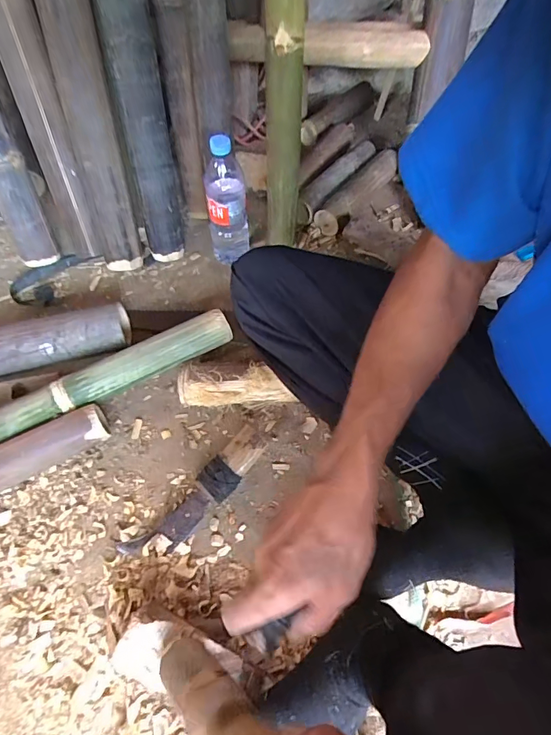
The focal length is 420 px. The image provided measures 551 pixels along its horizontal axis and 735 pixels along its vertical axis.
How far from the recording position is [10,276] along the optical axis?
812mm

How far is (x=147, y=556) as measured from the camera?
53.8 cm

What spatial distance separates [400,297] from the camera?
0.361 m

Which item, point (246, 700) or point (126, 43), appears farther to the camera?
point (126, 43)

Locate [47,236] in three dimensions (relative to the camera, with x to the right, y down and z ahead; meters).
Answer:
(-0.420, -0.240, 0.781)

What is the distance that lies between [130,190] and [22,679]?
725 mm

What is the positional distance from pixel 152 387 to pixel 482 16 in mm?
1113

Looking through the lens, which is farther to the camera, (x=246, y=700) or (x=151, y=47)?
(x=151, y=47)

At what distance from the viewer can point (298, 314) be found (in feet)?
1.588

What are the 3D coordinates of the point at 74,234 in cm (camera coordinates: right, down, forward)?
(-37.6, -24.7, 79.4)

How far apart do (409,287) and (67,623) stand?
548mm

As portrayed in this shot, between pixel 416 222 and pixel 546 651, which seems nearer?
pixel 546 651

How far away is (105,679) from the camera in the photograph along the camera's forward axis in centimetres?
46.8

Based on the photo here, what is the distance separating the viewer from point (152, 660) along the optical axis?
17.73 inches

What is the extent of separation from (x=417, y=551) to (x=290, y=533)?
0.220m

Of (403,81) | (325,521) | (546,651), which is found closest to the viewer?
(546,651)

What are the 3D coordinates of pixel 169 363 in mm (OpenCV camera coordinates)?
(-162, -5, 642)

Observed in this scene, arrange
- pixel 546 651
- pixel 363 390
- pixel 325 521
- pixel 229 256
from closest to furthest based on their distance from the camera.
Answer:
pixel 546 651 < pixel 325 521 < pixel 363 390 < pixel 229 256

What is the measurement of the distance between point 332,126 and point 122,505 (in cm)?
94.4

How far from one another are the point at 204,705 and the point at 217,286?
637 millimetres

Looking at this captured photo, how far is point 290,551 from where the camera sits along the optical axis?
304 millimetres

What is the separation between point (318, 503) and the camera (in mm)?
313

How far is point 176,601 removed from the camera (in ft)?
1.670
